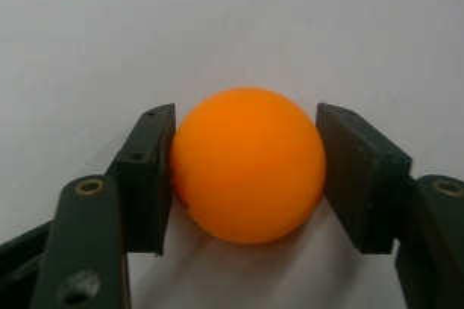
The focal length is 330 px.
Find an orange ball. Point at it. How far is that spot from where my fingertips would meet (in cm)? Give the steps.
Where the fingertips would meet: pixel (241, 133), depth: about 11.2 cm
Orange ball: pixel (247, 165), depth: about 7.6 cm
Ahead = object depth - fingertip depth = 7.6 - 11.2 = -3.6 cm
Right of the fingertips: about -0.2 cm
Down from the fingertips: about 0.7 cm
Straight-line distance = sqrt(ahead^2 + right^2 + down^2) = sqrt((-3.6)^2 + (-0.2)^2 + 0.7^2) = 3.7 cm
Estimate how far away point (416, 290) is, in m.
0.065
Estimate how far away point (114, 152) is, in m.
0.110
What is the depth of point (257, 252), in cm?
9.6
